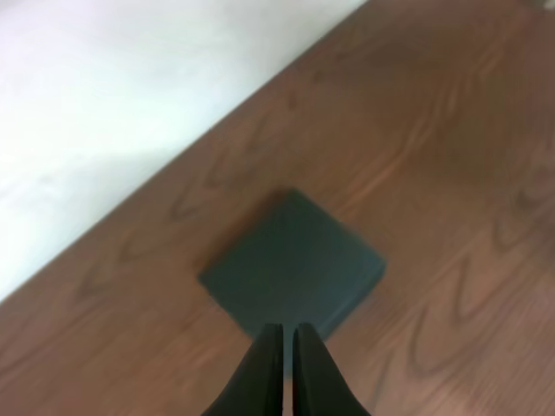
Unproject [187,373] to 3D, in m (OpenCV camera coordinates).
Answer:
(-0.133, 0.246, 0.557)

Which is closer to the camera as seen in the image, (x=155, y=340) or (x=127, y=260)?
(x=155, y=340)

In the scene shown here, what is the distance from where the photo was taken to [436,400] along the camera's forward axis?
49.3 cm

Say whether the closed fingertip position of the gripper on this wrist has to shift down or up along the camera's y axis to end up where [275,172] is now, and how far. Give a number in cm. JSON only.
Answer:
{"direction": "up", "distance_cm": 10.0}

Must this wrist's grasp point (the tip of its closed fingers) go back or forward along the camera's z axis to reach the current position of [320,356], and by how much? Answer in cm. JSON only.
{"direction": "back", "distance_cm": 2.3}

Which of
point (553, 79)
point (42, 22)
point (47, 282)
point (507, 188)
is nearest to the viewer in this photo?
point (42, 22)

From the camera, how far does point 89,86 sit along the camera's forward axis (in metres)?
0.591

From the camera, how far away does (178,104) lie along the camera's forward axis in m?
0.723

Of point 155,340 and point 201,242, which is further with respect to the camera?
point 201,242

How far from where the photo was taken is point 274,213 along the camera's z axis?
22.34 inches

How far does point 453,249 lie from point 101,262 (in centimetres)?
59.9

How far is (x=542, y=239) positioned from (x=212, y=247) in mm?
533

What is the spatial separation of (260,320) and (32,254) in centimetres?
46.7

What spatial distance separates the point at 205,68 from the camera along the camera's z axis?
2.355 feet

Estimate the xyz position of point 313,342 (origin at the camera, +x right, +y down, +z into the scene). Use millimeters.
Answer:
(8, 29, 79)

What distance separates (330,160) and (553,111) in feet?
1.392

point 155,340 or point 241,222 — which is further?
point 241,222

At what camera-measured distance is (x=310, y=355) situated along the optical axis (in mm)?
74

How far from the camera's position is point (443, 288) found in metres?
0.560

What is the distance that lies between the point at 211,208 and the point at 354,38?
1.690 ft

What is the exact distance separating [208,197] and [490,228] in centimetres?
48.6

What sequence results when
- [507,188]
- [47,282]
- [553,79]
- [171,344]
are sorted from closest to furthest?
1. [171,344]
2. [507,188]
3. [47,282]
4. [553,79]

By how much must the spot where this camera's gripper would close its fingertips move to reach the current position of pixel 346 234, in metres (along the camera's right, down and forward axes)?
(0.097, 0.003, 0.440)

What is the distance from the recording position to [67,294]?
2.138ft

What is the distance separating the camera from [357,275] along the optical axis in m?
0.504

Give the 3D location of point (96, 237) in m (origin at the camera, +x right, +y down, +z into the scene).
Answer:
(-0.334, 0.054, 0.699)

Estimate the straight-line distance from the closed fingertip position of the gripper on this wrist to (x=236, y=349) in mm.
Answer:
505
